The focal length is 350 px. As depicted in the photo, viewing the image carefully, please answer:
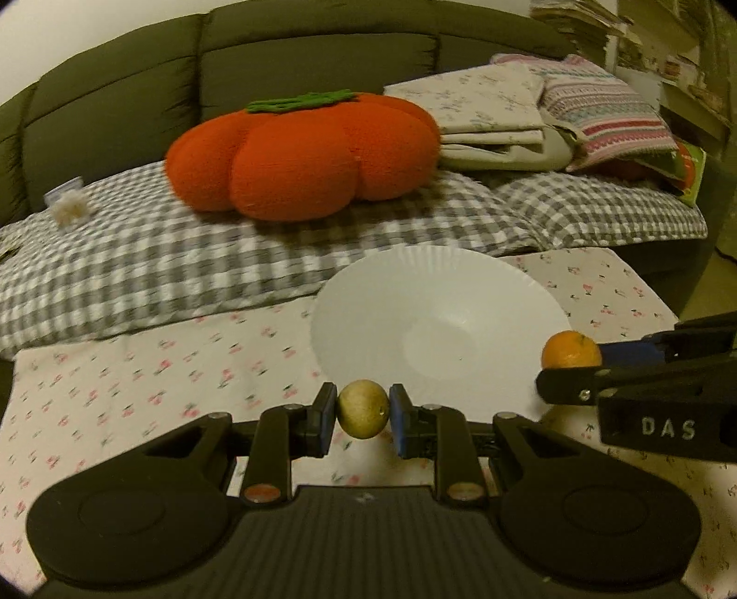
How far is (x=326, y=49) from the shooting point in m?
0.652

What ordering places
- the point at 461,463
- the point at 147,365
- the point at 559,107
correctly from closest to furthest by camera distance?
the point at 461,463 → the point at 147,365 → the point at 559,107

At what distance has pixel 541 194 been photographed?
18.27 inches

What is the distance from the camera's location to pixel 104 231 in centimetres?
34.5

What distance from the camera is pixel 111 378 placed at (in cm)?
26.0

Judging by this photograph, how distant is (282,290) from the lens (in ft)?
1.079

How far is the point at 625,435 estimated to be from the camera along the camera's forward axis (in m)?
0.086

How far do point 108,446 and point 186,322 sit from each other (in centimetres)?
14.8

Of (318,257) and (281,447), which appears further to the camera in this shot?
(318,257)

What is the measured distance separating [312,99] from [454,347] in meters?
0.343

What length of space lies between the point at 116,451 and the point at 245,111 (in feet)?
1.288

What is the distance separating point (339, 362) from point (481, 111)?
0.495 meters

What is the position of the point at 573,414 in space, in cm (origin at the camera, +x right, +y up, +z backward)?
(16.2, -8.9, -22.8)

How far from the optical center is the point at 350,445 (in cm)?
22.2

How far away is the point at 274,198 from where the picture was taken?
0.993 feet

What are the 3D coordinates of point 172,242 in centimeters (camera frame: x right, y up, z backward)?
(-21.1, 6.3, -32.7)

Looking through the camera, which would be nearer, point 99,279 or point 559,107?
point 99,279

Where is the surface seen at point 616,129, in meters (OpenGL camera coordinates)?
(0.448, 0.311, -0.446)

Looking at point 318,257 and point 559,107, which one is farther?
point 559,107

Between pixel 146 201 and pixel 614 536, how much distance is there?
57.2 cm

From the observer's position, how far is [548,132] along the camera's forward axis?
47.1 centimetres

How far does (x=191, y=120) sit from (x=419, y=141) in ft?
2.060

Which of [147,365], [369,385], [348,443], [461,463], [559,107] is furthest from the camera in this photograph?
[559,107]
